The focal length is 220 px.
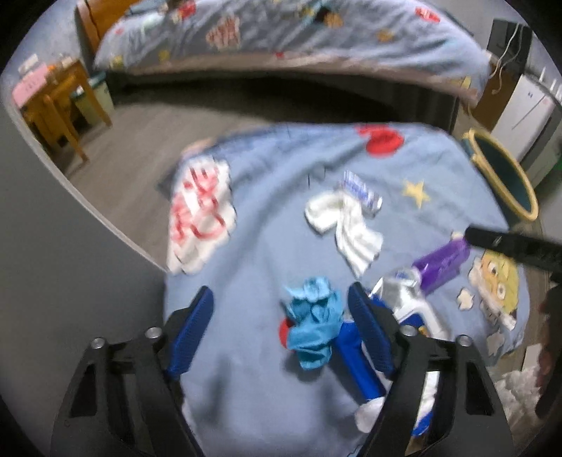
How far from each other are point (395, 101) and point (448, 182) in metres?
0.389

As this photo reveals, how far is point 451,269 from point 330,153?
207mm

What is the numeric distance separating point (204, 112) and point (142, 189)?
40.5cm

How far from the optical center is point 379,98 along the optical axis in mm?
509

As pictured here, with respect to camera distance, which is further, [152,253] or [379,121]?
[379,121]

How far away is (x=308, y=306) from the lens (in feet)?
0.528

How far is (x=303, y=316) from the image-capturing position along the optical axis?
161 mm

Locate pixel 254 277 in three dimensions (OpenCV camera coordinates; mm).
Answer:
(-25, 42, 200)

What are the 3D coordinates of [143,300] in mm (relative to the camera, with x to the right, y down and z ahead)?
(-135, 67, 175)

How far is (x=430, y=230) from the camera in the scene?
0.228 meters

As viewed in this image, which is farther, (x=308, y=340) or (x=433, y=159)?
(x=433, y=159)

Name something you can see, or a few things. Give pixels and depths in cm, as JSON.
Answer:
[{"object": "blue wrapper", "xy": [355, 358], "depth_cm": 14.0}]

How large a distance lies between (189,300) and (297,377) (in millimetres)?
122

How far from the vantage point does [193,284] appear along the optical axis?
7.51 inches

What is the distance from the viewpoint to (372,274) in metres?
0.205

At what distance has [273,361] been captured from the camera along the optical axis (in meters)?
0.164

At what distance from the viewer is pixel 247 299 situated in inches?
7.44
